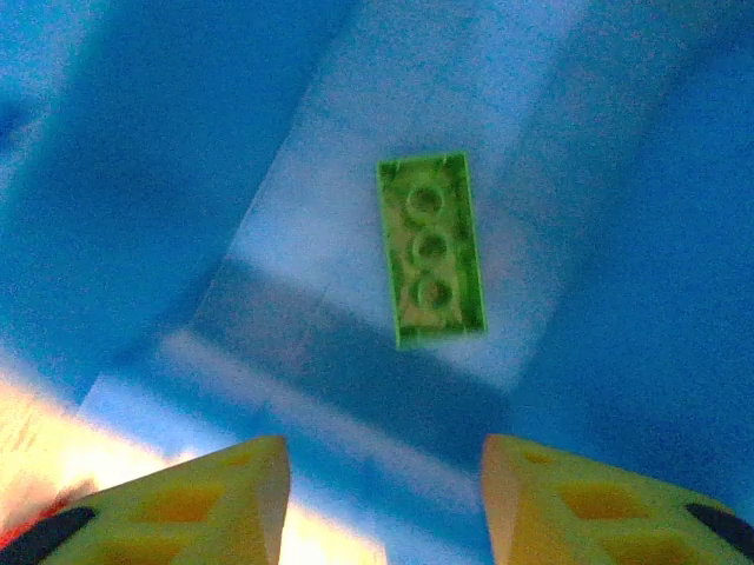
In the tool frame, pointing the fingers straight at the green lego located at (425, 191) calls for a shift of 15 millimeters to the right and 30 millimeters up.
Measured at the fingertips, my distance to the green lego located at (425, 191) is 100 millimeters.
